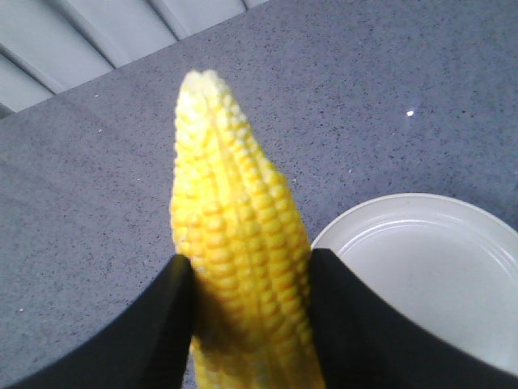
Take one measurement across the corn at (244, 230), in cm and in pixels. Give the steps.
True size ≈ 3.4 cm
Edge pixels: (174, 242), (301, 222)
Size in pixels = √((301 − 174)² + (242 − 222)²) = 129 px
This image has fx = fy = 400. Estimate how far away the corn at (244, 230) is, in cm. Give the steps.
Depth = focal length × true size ÷ size in pixels = 400 × 3.4 ÷ 129 = 10.5 cm
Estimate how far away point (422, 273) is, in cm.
34.1
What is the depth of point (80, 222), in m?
0.54
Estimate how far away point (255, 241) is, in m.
0.10
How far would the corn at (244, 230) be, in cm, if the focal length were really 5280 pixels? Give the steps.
Depth = focal length × true size ÷ size in pixels = 5280 × 3.4 ÷ 129 = 139.2 cm
